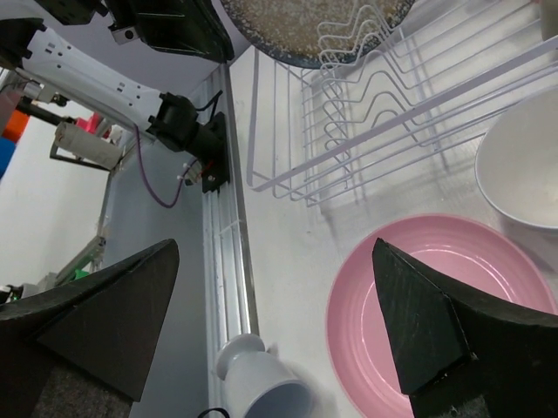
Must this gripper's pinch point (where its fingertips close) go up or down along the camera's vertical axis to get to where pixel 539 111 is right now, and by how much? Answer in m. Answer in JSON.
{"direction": "up", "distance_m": 0.096}

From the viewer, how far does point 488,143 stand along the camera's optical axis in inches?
11.15

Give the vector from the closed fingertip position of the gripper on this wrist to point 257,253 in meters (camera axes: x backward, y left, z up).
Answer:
(-0.363, 0.037, -0.051)

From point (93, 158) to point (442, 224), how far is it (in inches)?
43.87

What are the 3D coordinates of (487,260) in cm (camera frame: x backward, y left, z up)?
(-29.6, -17.6, -4.7)

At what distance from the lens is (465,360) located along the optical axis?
0.237 feet

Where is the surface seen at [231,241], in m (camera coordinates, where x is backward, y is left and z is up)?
(-0.561, 0.089, -0.056)

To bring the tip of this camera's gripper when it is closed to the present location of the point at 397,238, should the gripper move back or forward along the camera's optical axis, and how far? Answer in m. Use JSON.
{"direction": "forward", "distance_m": 0.205}

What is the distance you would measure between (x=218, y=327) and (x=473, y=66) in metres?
0.48

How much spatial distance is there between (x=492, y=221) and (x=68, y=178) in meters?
2.96

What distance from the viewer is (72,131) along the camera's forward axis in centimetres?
105.9

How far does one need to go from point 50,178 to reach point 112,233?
7.154ft

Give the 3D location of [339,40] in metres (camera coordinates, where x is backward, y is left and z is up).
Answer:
(-0.493, -0.078, 0.242)

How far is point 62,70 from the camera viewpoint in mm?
508

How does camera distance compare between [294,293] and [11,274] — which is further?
[11,274]

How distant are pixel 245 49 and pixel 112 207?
59.7 cm

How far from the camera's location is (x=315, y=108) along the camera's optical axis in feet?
1.80

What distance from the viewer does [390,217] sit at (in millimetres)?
387

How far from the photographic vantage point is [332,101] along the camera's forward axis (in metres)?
0.50

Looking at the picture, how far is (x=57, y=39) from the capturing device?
502 mm

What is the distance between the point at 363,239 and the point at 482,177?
6.08 inches

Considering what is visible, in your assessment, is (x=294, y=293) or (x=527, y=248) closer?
(x=527, y=248)

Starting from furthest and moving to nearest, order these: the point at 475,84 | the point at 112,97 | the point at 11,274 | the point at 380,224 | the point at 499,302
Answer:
1. the point at 11,274
2. the point at 112,97
3. the point at 380,224
4. the point at 475,84
5. the point at 499,302

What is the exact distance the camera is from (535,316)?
0.227 ft

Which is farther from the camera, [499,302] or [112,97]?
[112,97]

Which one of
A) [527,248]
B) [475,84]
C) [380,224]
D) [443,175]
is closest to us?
[475,84]

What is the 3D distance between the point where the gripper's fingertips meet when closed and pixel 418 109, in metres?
0.20
